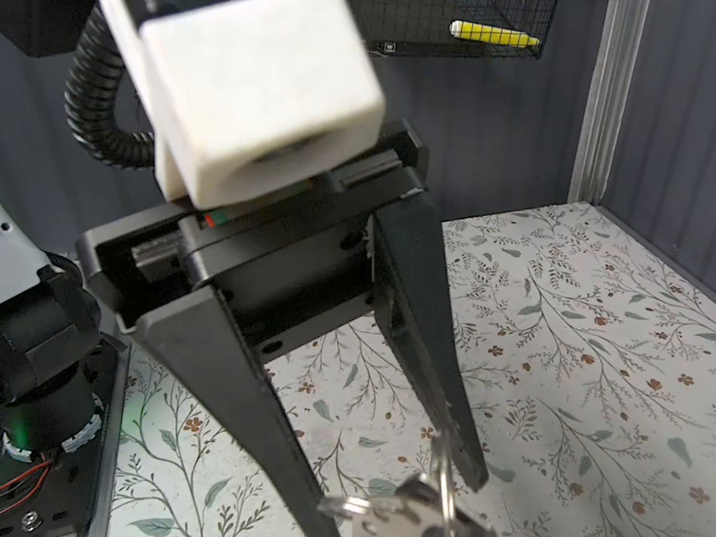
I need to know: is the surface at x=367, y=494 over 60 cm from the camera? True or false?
False.

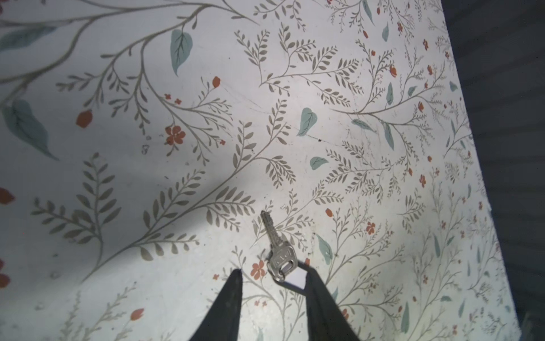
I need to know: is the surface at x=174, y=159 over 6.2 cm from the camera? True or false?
True.

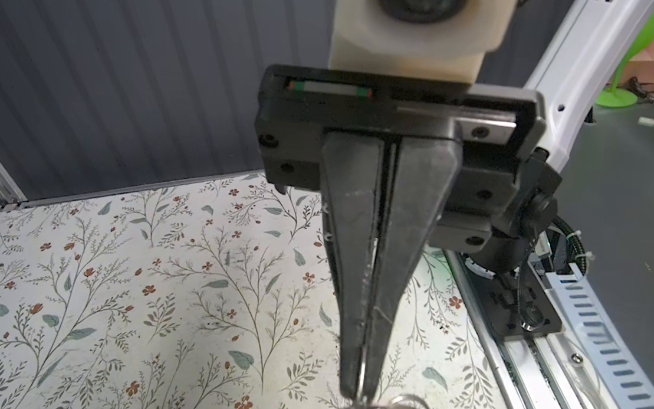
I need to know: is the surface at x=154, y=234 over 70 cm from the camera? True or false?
False.

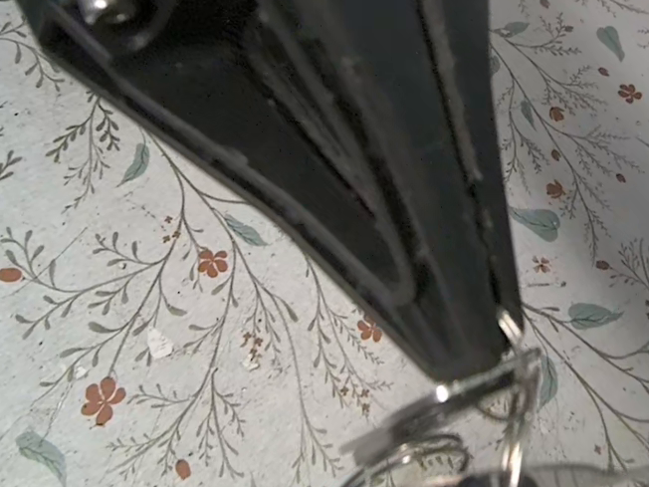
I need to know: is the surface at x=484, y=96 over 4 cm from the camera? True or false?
True.

